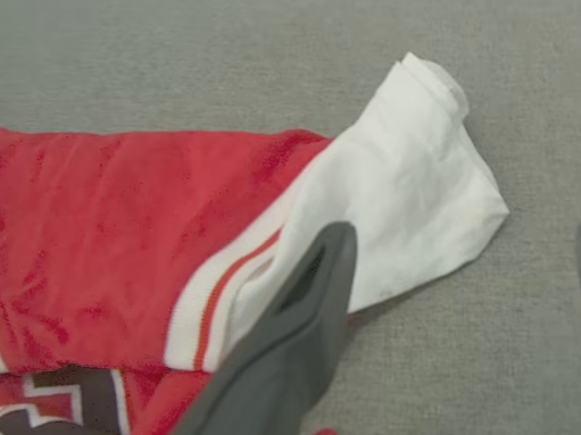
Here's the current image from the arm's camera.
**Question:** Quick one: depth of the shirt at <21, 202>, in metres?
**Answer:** roughly 0.26 metres

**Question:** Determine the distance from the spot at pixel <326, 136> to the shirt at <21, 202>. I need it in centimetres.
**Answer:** roughly 13 centimetres

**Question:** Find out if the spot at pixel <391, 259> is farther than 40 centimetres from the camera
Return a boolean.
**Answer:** false

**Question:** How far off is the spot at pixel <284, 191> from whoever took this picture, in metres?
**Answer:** roughly 0.22 metres

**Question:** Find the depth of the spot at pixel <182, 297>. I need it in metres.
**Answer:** roughly 0.21 metres

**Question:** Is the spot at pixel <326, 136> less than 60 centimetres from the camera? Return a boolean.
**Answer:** true

